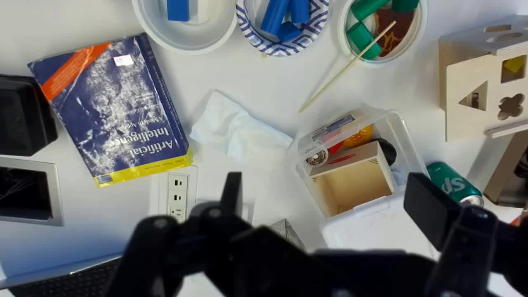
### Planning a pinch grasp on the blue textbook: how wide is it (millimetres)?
approx. 193 mm

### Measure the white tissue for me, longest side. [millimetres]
approx. 189 mm

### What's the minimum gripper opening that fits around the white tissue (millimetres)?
approx. 93 mm

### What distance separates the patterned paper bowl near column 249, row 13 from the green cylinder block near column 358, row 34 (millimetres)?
approx. 185 mm

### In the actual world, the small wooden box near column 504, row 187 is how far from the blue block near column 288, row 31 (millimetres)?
approx. 586 mm

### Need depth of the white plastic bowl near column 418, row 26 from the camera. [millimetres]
approx. 523 mm

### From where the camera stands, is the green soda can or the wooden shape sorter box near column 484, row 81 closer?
the wooden shape sorter box

